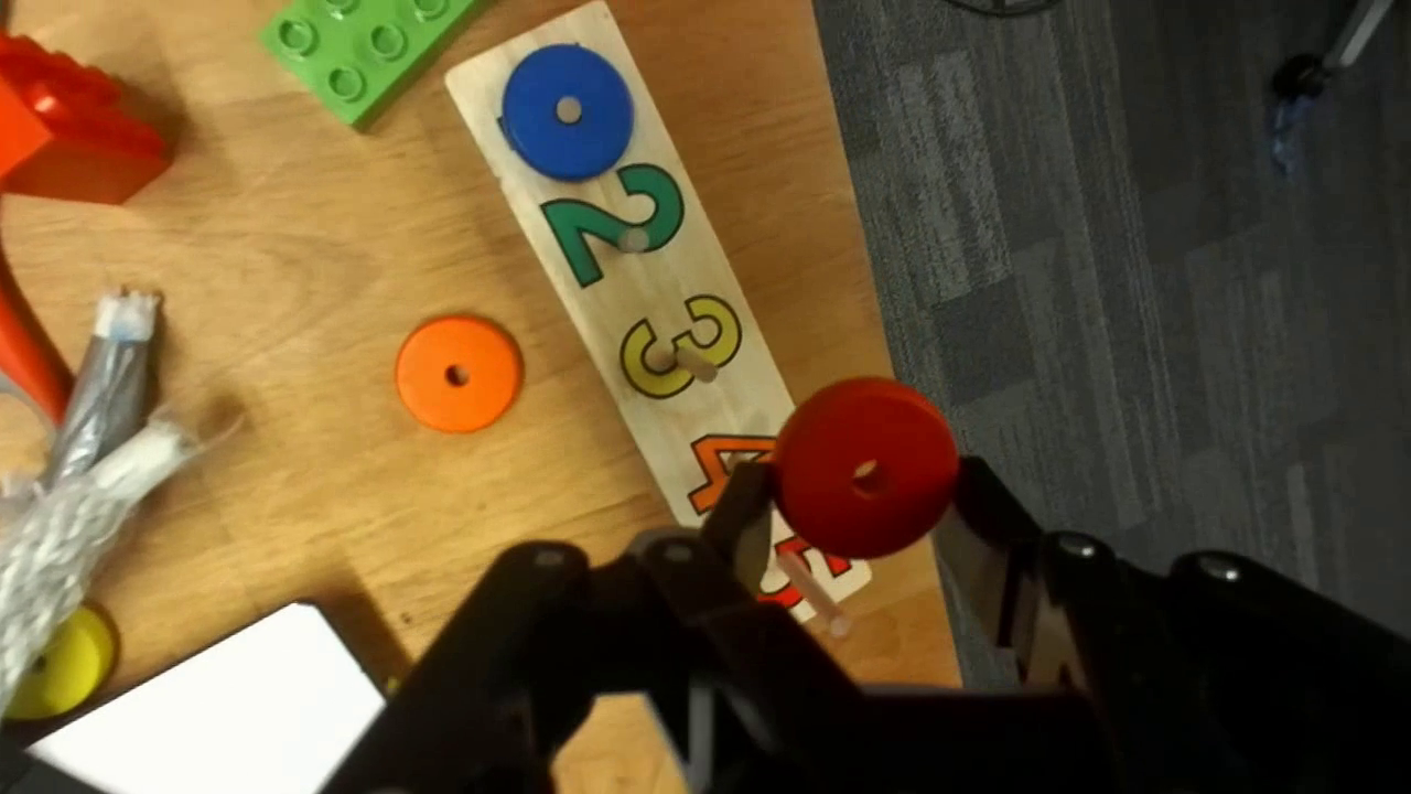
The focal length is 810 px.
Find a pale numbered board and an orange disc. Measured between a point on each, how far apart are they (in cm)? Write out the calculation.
Pale numbered board: pixel (654, 301), depth ≈ 25.9 cm
Orange disc: pixel (458, 360), depth ≈ 25.1 cm
Difference across the image ≈ 6.3 cm
Depth difference = 25.9 - 25.1 = 0.8 cm
Total distance = √(difference across the image² + depth difference²) = √(6.3² + 0.8²) = 6.4 cm
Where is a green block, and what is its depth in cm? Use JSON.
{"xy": [355, 45], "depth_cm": 22.3}
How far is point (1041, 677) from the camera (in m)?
0.115
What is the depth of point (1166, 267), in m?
1.318
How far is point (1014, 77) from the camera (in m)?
1.204
